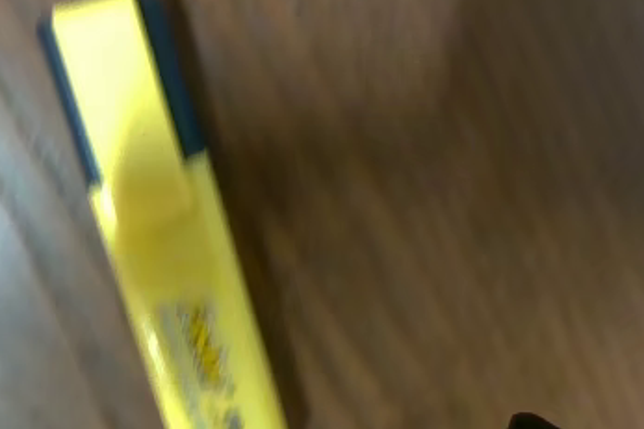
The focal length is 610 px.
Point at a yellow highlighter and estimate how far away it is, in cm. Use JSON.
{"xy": [108, 30], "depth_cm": 11.0}
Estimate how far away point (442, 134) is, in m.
0.14
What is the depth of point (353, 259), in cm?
14.2
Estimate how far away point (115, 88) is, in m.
0.11
